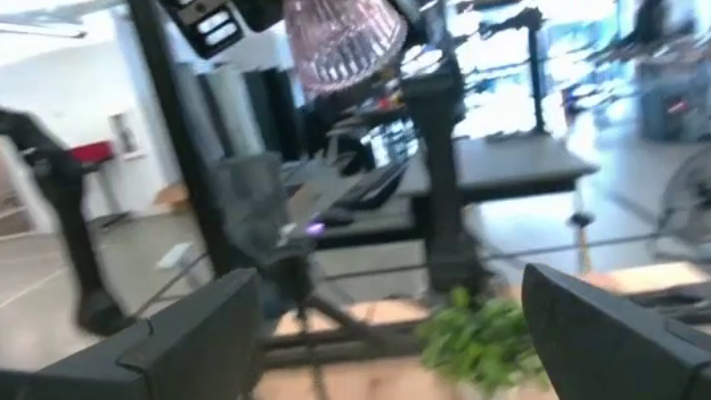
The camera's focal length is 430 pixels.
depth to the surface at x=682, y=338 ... 6.7 cm
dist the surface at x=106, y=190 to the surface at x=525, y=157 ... 528.9 cm
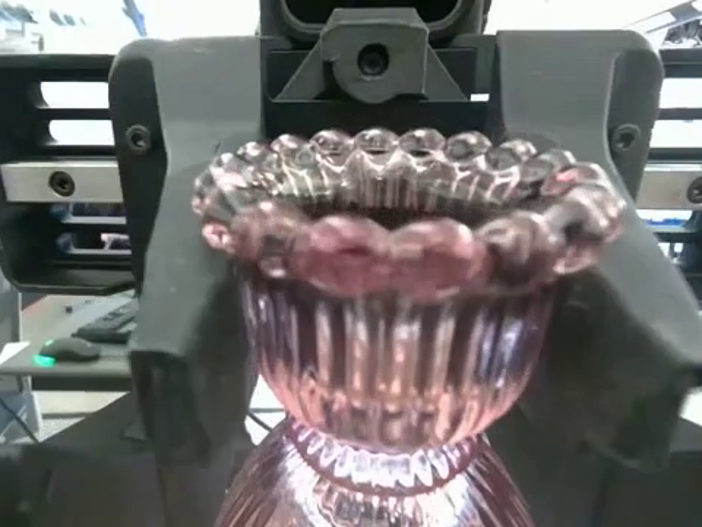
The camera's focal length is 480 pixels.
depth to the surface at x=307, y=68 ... 10.1 cm
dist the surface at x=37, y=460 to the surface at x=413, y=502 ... 5.9 cm
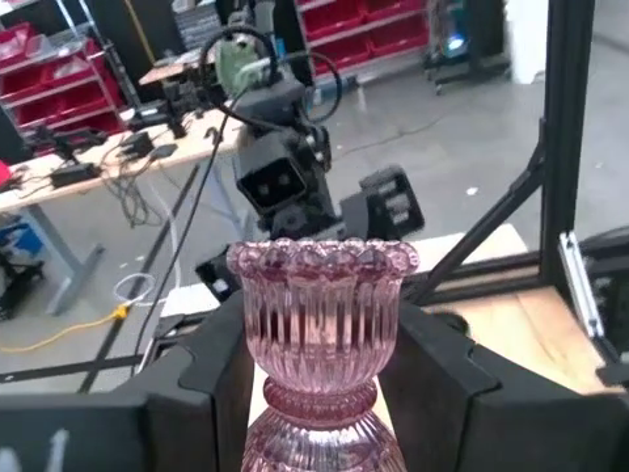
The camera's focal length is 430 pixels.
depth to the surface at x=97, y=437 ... 3.4 cm
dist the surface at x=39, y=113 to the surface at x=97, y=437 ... 595.1 cm
